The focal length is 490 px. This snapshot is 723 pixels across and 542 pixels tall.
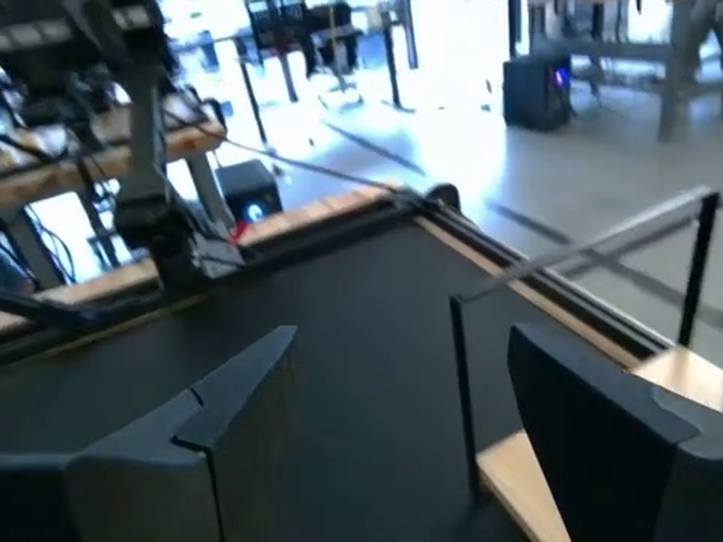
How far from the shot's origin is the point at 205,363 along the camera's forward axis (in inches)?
21.70

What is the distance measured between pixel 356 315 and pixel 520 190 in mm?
2525

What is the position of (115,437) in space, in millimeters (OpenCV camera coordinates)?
(-32, 21, 63)

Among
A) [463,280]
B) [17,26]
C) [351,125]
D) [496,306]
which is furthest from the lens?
[351,125]

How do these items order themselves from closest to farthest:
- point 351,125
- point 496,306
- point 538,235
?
point 496,306, point 538,235, point 351,125

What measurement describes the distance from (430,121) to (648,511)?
14.920ft

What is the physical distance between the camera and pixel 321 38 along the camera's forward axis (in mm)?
4319

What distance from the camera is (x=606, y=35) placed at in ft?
11.60

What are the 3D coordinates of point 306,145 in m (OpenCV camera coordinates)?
(-0.483, -1.110, 4.326)

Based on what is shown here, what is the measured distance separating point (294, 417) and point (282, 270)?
0.976 ft

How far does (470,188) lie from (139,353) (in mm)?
2642

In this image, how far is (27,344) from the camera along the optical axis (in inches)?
25.27

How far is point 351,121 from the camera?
4.59 metres

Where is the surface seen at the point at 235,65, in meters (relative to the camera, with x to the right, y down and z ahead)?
(-1.056, -1.728, 4.114)

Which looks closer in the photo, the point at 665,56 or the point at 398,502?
the point at 398,502

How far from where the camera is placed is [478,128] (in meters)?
3.99

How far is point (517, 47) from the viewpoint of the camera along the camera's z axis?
13.180ft

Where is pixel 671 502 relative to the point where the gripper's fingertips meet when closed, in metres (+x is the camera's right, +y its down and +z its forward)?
(0.025, 0.010, -0.050)

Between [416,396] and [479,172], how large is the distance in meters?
2.95

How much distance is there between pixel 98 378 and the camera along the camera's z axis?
564 millimetres

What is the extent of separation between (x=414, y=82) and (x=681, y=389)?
15.626 feet

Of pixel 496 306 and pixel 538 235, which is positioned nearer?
pixel 496 306

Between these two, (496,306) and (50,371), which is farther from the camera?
(50,371)

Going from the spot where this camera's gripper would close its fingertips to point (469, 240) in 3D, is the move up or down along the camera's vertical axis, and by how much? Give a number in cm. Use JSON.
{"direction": "up", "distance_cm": 6.1}

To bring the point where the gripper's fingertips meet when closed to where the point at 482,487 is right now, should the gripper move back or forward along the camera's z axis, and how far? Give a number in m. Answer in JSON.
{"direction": "forward", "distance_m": 0.234}

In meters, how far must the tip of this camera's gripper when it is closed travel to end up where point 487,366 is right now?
0.37

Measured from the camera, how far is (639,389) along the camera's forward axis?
0.07m
